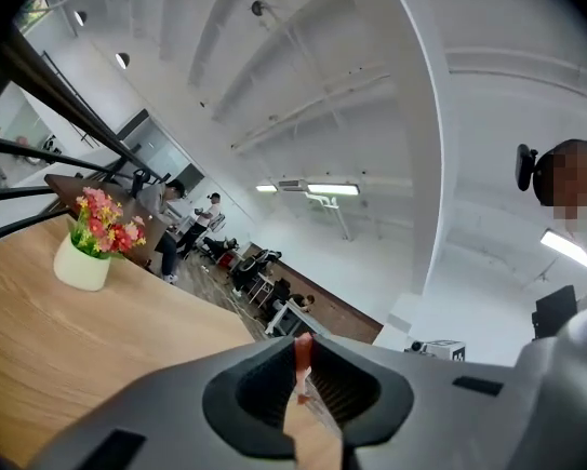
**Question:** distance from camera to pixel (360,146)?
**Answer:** 99.0 in.

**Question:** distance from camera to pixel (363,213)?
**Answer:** 135.1 in.

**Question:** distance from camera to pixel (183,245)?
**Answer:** 127.4 in.

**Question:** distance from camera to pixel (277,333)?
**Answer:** 120.3 in.

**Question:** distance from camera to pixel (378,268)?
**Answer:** 121.5 in.

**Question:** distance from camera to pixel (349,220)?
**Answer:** 156.7 in.

